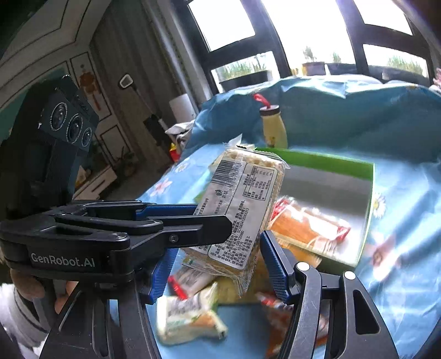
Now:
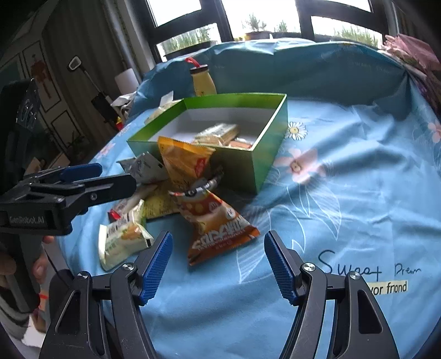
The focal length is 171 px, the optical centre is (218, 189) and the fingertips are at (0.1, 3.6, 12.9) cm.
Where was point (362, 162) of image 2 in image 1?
[430, 247]
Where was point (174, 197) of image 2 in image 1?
[263, 304]
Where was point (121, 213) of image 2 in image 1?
[188, 291]
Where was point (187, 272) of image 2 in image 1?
out of view
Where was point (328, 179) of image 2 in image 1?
[402, 271]
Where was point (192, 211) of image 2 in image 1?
[282, 321]
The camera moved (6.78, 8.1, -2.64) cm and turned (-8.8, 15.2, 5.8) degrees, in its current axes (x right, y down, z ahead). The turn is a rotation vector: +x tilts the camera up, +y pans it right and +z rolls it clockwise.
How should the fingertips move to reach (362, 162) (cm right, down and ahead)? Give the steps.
Same point in image 1: (430, 247)
Lens distortion: too large to triangulate
Depth by eye ≈ 20.1 cm
Right of the camera ≈ 23.3 cm
Down from the camera ≈ -4.3 cm
Offset = (right, down, depth) - fingertips = (23.3, -4.3, 20.1) - (0.1, 3.6, 12.9) = (23.2, -7.9, 7.2) cm
Would closing now pinch that exact spot? no
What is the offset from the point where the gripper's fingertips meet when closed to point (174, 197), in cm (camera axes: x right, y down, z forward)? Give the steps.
Same point in image 1: (263, 304)
Lens distortion: too large to triangulate
Depth by eye ≈ 19.0 cm
Right of the camera ≈ -5.0 cm
Down from the camera ≈ 1.0 cm
Offset = (right, down, depth) - fingertips = (-5.0, 1.0, 19.0) - (0.1, 3.6, 12.9) = (-5.1, -2.6, 6.1) cm
Would closing now pinch that exact spot? no
